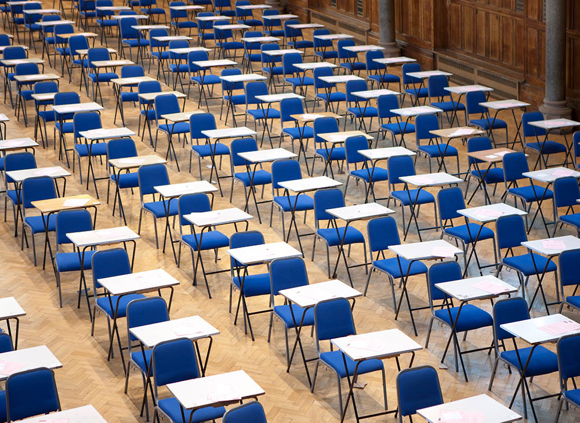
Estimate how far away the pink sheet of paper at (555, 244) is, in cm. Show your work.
Opposite edges: (542, 243), (565, 245)
Actual size ≈ 22.5 cm
Size in pixels = √((565 − 542)² + (245 − 243)²) = 23 px
Focal length ≈ 830 px
Distance = focal length × actual size ÷ size in pixels = 830 × 22.5 ÷ 23 = 812.0 cm
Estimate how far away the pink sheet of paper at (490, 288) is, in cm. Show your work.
Opposite edges: (473, 285), (509, 290)
Actual size ≈ 31.4 cm
Size in pixels = √((509 − 473)² + (290 − 285)²) = 36 px
Distance = focal length × actual size ÷ size in pixels = 830 × 31.4 ÷ 36 = 723.9 cm
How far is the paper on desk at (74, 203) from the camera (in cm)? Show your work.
Opposite edges: (62, 205), (89, 199)
Actual size ≈ 30.8 cm
Size in pixels = √((89 − 62)² + (205 − 199)²) = 28 px
Distance = focal length × actual size ÷ size in pixels = 830 × 30.8 ÷ 28 = 913.0 cm
